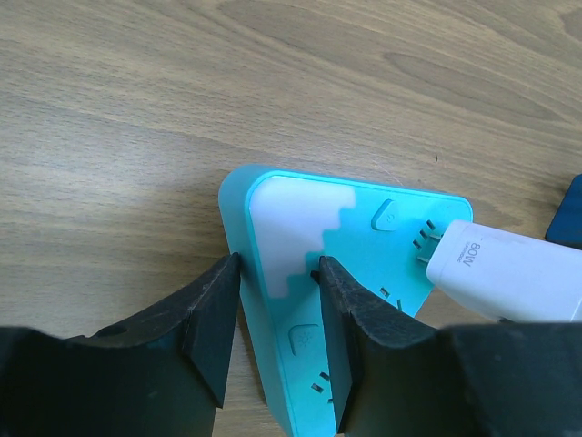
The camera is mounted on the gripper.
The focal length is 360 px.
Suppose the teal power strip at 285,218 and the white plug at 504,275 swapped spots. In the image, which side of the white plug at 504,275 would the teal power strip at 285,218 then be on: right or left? right
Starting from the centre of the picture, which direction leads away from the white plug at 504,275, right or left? left
